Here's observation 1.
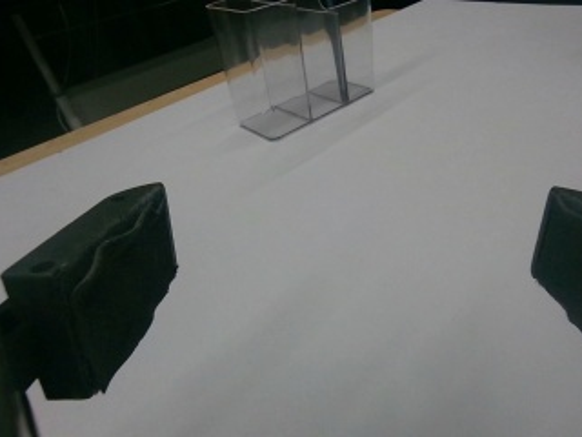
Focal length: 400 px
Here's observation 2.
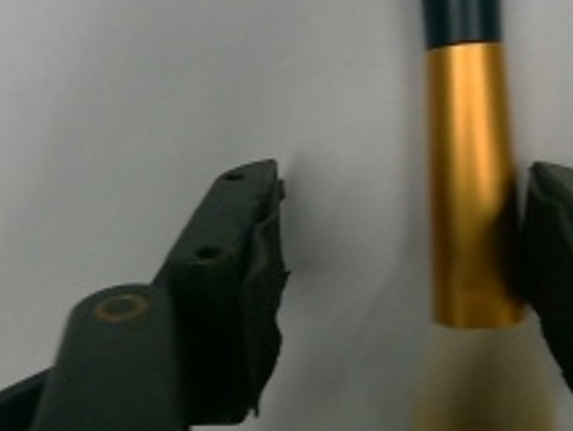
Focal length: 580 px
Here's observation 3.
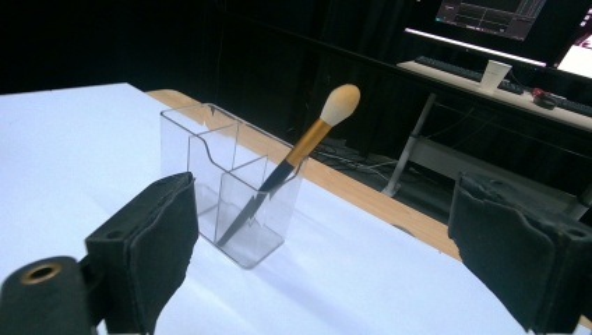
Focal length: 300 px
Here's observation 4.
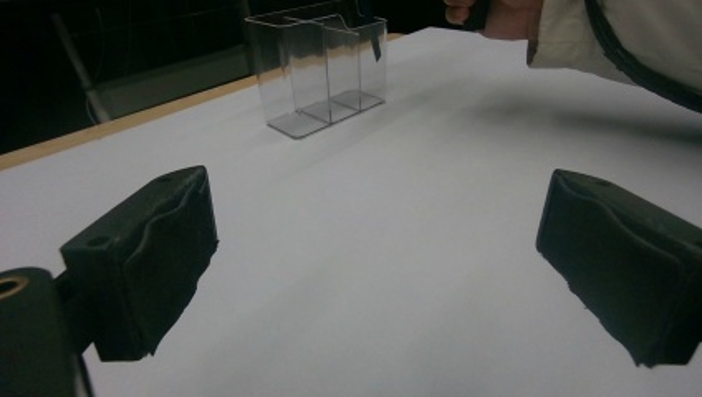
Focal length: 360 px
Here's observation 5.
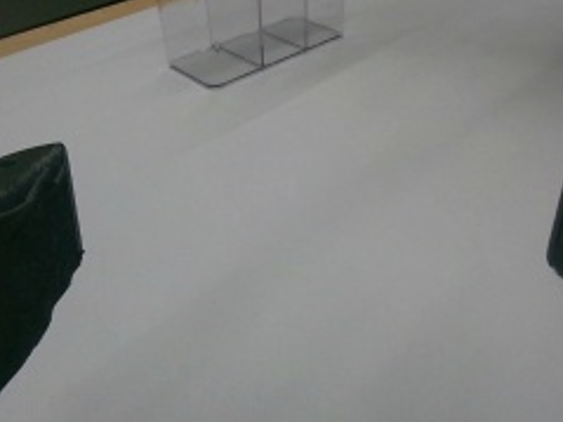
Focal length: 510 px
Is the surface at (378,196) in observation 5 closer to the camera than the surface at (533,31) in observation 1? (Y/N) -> Y
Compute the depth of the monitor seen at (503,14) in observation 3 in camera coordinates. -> about 126.4 centimeters
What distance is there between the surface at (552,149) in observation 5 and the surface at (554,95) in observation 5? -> about 6.4 centimeters
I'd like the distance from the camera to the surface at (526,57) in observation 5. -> about 35.3 centimeters
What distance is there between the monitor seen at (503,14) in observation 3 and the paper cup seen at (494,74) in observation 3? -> about 41.1 centimeters
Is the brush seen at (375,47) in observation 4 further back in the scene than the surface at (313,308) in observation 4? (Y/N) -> Y
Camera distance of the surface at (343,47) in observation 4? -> about 33.4 centimeters
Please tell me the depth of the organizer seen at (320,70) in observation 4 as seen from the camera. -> about 32.8 centimeters
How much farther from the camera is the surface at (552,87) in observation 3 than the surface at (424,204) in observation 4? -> 103.3 centimeters
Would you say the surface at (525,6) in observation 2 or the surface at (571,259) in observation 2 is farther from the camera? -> the surface at (525,6) in observation 2
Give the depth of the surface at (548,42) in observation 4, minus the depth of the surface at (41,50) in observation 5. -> -7.8 centimeters
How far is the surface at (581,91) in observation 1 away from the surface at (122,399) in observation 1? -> about 40.0 centimeters
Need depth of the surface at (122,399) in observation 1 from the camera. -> about 17.2 centimeters
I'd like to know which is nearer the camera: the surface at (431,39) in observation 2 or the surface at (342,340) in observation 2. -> the surface at (431,39) in observation 2
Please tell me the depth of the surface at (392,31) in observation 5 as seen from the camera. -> about 39.7 centimeters
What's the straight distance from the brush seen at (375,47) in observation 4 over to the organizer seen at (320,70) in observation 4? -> about 7.1 centimeters
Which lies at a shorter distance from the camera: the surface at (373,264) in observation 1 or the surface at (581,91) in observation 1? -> the surface at (373,264) in observation 1
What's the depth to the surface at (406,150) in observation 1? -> about 29.0 centimeters
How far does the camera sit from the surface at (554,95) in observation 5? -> about 31.1 centimeters
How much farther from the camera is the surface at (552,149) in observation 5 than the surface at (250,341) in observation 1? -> 8.4 centimeters
